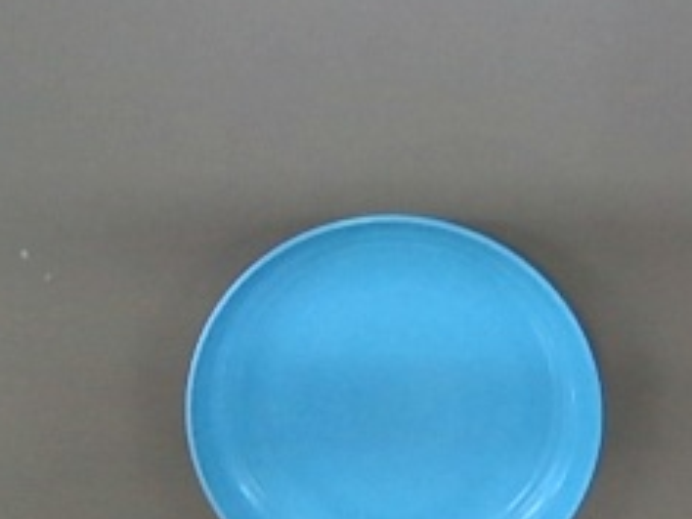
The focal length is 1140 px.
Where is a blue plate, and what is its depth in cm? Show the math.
Location: (394, 385)
Edges: (189, 411), (599, 411)
Apparent span = 599 - 189 = 410 px
Real span: about 19.6 cm
Distance from the camera = focal length * real span / apparent span = 1140 * 19.6 / 410 = 54.5 cm
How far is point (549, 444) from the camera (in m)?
0.555
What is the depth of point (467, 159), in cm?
54.0
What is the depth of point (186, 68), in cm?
53.3
